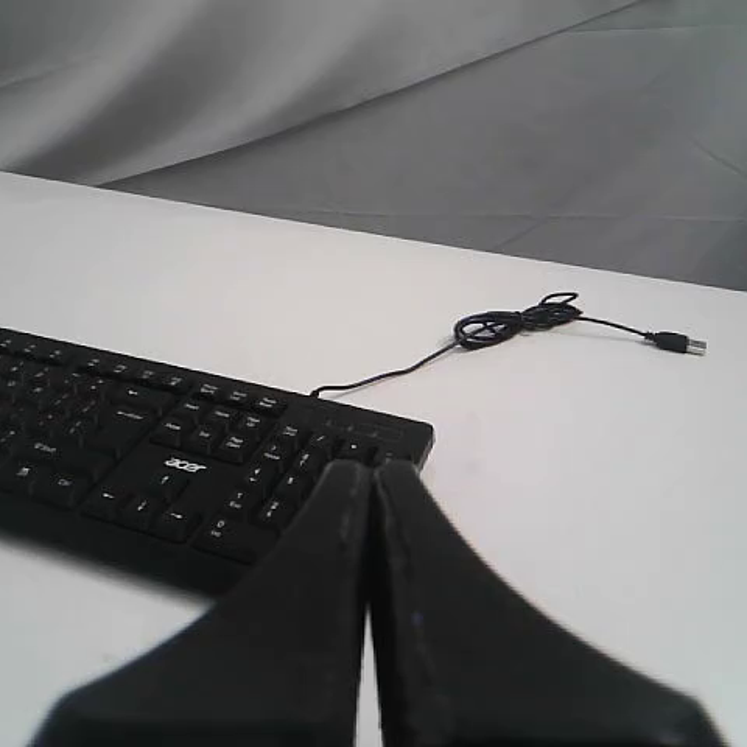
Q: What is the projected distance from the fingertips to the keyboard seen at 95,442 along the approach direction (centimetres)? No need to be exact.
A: 26 centimetres.
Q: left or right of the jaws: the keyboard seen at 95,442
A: Left.
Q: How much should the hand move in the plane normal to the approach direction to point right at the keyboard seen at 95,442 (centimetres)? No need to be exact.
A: Left 14 centimetres and down 12 centimetres.
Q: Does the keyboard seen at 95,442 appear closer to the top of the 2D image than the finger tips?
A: Yes.
